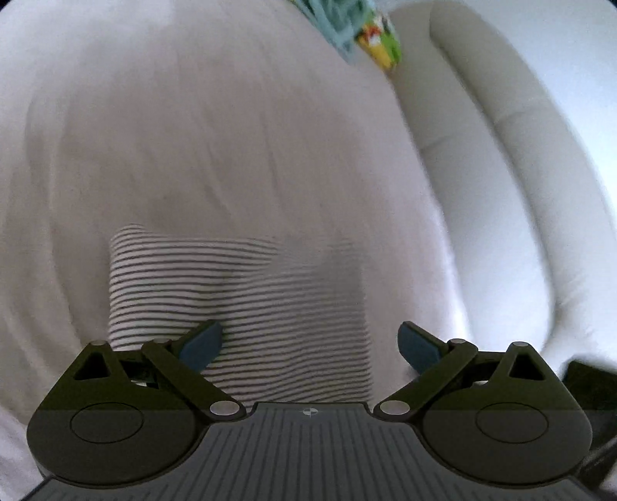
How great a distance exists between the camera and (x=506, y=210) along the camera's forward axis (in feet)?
2.467

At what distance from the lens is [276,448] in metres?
0.050

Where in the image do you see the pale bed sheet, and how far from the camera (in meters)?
(216,135), 0.242 meters

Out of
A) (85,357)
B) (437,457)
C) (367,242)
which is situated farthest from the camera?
(367,242)

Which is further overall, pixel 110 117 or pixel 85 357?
pixel 110 117

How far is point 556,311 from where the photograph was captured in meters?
0.652

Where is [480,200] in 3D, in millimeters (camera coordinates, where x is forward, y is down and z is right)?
(803, -188, 545)

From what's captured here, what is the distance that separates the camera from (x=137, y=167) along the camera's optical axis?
176 mm

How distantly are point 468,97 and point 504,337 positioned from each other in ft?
2.768

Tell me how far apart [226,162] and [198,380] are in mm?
212

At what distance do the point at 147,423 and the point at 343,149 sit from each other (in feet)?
1.420

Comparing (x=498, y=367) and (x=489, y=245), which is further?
(x=489, y=245)

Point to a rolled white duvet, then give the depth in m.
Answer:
[513, 162], 0.746 m

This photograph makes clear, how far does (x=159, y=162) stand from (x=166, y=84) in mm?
95

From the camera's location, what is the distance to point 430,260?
560 millimetres

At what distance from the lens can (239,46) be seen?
312 millimetres

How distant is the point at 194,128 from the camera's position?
0.224 metres

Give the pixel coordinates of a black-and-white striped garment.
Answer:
(246, 304)

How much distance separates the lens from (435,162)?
2.930 ft

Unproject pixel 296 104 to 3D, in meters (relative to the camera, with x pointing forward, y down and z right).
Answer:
(0.364, -0.215, -0.019)
